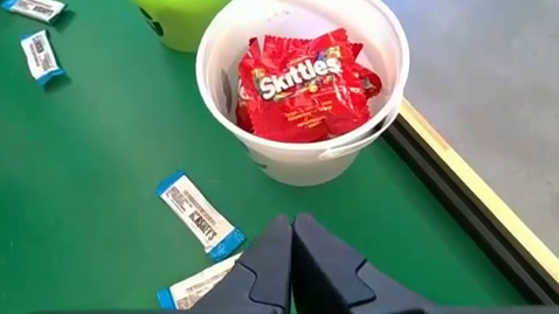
Estimate depth: the spot at pixel column 525, row 44. [centimetres]
Answer:
The depth is 142.6 centimeters.
Kindly provide the distance between the spot at pixel column 525, row 44 and the spot at pixel column 165, row 297. [centimetres]
Answer:
I get 157.6 centimeters.
Checking: how far is the spot at pixel column 29, row 174 from the spot at pixel column 481, row 47, in centimetres?
Answer:
Around 151.4 centimeters, point to point.
Range to the spot at pixel column 102, row 221, in centimetres?
Answer:
It's 34.7 centimeters away.
Tell me the distance from the camera to the spot at pixel column 29, row 174. [centimetres]
Answer:
I'd say 37.4 centimeters.
How far is the spot at pixel column 528, row 25 located from the spot at pixel column 102, row 221, in centimetres?
Answer:
About 165.0 centimeters apart.
How far does the spot at pixel column 165, row 297 lie from the point of view of this shot, in centimetres?
Answer:
30.9 centimeters, roughly.
